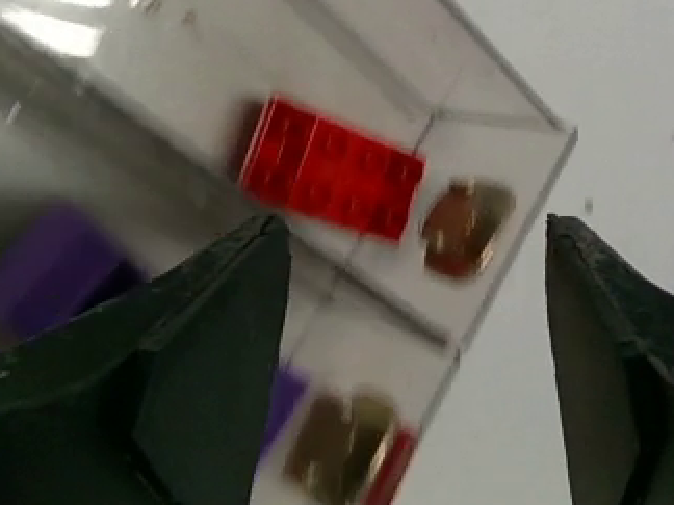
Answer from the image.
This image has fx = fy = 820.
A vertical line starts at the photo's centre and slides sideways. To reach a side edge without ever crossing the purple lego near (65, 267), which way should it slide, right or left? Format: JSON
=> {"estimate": "right"}
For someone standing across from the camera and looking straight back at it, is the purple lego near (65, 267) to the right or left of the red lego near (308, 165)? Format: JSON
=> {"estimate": "right"}
